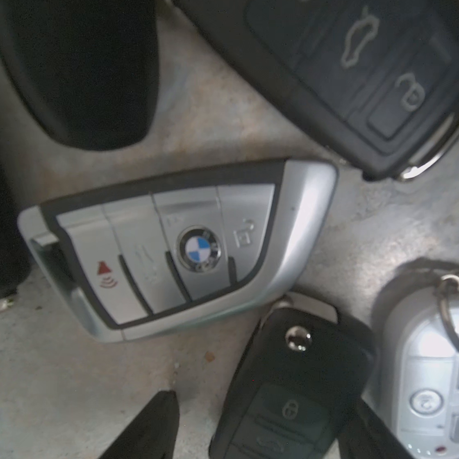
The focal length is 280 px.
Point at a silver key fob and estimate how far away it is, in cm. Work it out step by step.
Pixel: (158, 254)
Opposite edges: (49, 279), (324, 217)
Span in the image = √((324 - 49)² + (279 - 217)²) = 282 px
Actual span ≈ 6.9 cm
Depth = focal length × actual span / span in the image = 280 × 6.9 / 282 = 6.9 cm
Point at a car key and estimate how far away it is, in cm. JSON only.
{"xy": [308, 358], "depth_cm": 6.9}
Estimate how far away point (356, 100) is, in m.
0.05
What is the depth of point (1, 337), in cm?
9.0
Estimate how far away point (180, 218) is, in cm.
6.2
